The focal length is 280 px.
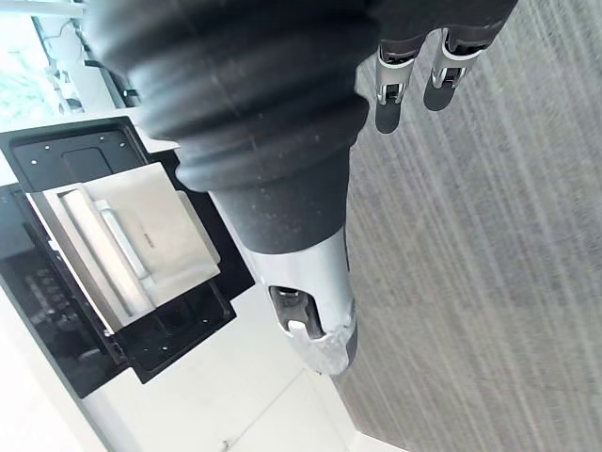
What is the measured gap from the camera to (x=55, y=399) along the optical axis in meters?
0.76

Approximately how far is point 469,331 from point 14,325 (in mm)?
1180

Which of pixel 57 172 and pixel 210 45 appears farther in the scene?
pixel 57 172

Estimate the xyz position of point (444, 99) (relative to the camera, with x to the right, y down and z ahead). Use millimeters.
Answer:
(109, -101, 206)

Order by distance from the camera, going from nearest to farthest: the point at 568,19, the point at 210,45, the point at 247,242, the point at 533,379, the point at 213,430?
the point at 210,45
the point at 247,242
the point at 568,19
the point at 533,379
the point at 213,430

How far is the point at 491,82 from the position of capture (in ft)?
1.67

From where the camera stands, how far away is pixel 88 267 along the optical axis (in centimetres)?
62.8

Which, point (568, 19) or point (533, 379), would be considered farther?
point (533, 379)

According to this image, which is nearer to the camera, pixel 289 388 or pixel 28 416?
pixel 28 416

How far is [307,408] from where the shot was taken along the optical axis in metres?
1.36

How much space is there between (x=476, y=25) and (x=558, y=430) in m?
0.93

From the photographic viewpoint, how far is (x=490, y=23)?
0.09m

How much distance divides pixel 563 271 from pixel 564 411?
1.124 feet

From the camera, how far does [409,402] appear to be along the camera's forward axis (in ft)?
3.02

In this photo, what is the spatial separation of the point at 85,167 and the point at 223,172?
32.27 inches

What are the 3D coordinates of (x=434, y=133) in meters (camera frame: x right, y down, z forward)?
(0.298, -0.225, 0.607)

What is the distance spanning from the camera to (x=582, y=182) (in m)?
0.47

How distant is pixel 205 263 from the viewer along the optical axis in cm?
83.1

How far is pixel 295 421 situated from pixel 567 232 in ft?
4.26

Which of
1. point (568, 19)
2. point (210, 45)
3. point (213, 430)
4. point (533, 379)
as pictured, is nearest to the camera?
point (210, 45)

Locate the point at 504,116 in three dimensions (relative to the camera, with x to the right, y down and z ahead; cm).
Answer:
(38.0, -22.1, 51.2)

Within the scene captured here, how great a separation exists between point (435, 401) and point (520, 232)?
0.58 meters

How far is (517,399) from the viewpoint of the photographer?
2.235 ft
